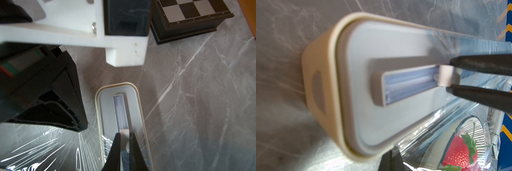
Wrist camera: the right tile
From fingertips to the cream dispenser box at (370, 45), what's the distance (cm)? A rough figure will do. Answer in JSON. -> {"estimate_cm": 7}
